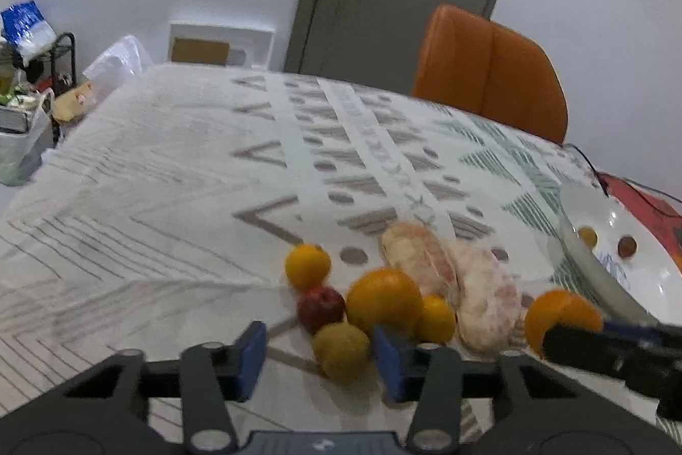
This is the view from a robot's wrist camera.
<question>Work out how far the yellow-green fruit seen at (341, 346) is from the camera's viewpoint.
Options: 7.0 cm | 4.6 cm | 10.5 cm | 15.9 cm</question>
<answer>15.9 cm</answer>
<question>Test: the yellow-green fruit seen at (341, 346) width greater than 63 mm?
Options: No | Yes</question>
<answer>No</answer>
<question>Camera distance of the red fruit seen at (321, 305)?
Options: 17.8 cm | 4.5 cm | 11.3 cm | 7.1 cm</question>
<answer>17.8 cm</answer>
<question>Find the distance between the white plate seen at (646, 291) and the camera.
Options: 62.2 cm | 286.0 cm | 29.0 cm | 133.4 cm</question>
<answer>29.0 cm</answer>
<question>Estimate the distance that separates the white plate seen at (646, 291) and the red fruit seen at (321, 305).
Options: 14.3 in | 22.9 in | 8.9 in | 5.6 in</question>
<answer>14.3 in</answer>
